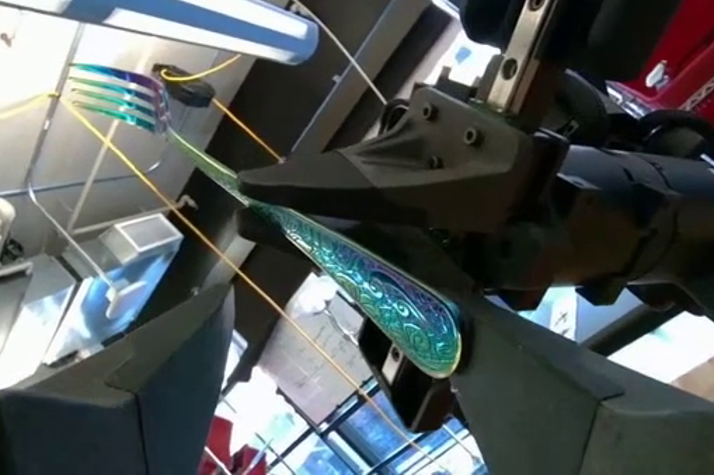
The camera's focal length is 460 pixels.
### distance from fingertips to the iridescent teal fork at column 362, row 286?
0.009 m

